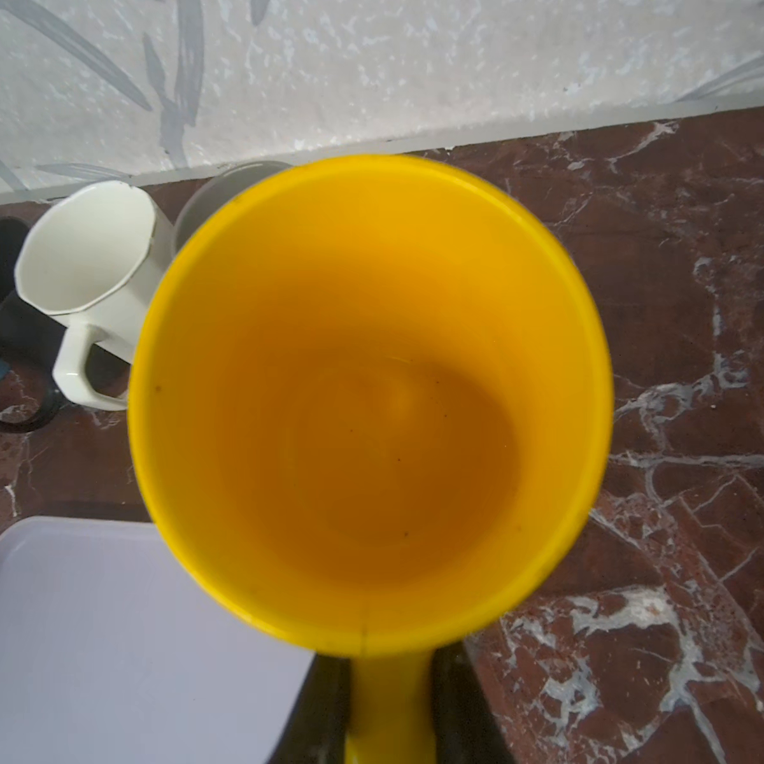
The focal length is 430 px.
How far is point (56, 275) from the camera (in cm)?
25.3
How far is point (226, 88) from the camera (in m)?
0.380
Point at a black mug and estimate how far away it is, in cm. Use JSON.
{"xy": [11, 322], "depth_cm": 26.3}
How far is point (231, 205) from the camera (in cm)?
7.7
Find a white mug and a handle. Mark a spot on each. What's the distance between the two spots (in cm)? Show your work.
White mug: at (96, 256), depth ~ 27.0 cm
Handle: at (83, 332), depth ~ 22.8 cm
Difference across the image ~ 5.4 cm
Depth difference = 27.0 - 22.8 = 4.2 cm
Total distance = sqrt(difference across the image**2 + depth difference**2) = sqrt(5.4**2 + 4.2**2) = 6.8 cm
